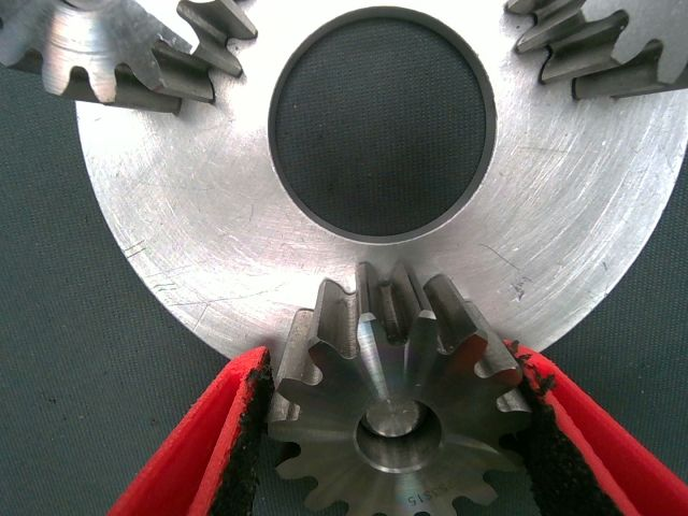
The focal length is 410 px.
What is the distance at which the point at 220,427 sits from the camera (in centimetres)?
7.4

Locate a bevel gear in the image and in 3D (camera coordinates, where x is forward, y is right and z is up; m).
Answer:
(401, 413), at (0.079, 0.010, -0.031)

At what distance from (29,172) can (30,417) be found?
0.07m

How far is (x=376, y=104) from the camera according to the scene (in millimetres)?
95

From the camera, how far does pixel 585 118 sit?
90mm

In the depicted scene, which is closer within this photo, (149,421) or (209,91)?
(209,91)

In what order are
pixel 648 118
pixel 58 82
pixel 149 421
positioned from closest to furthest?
1. pixel 58 82
2. pixel 648 118
3. pixel 149 421

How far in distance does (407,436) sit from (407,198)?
0.05 m

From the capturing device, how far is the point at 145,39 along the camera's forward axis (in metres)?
0.06

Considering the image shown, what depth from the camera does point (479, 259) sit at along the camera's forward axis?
0.325 ft

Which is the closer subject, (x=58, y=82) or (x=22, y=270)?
(x=58, y=82)

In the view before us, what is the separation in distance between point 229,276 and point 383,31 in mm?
67

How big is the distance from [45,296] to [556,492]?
0.13 metres

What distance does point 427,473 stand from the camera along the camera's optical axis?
7.9 cm

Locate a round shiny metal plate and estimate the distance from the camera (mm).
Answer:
(215, 235), 98 mm

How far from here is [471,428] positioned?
76 mm

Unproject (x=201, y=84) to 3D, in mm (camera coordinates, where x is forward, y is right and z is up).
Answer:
(81, -29, 33)

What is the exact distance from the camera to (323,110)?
0.10m

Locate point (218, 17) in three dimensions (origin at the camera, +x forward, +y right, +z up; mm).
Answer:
(73, -24, 42)
